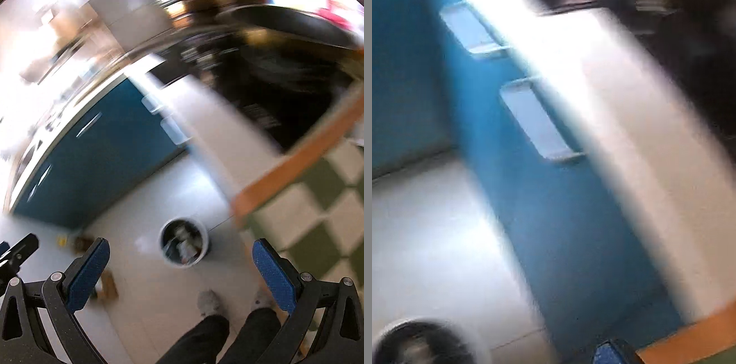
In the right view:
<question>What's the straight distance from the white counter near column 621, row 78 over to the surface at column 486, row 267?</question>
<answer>I'd say 77.4 cm.</answer>
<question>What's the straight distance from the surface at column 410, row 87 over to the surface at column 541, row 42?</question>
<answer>I'd say 58.4 cm.</answer>
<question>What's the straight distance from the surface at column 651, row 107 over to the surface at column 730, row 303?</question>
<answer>I'd say 19.3 cm.</answer>
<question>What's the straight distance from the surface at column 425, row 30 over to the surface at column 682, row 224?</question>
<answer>I'd say 70.0 cm.</answer>
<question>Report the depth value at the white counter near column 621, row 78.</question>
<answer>Approximately 42.5 cm.</answer>
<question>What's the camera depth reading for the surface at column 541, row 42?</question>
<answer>It's 45.3 cm away.</answer>
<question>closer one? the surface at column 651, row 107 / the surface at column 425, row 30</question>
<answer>The closer one is the surface at column 651, row 107.</answer>
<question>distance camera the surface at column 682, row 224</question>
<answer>The camera is 34.9 cm from the surface at column 682, row 224.</answer>
